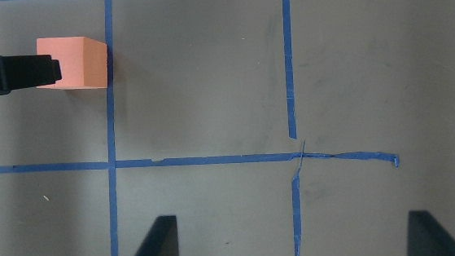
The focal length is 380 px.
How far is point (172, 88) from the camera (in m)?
0.512
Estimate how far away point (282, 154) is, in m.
0.501
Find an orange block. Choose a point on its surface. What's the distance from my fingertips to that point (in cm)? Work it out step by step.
Where the fingertips would meet: pixel (290, 222), depth: about 16.0 cm
Orange block: pixel (80, 55), depth: about 45.7 cm
Forward = object depth - fingertip depth = 45.7 - 16.0 = 29.7 cm
Right of the fingertips: about -23.2 cm
Down from the fingertips: about -9.4 cm
Straight-line distance = sqrt(forward^2 + right^2 + down^2) = sqrt(29.7^2 + (-23.2)^2 + (-9.4)^2) = 38.8 cm
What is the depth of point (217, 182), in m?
0.504
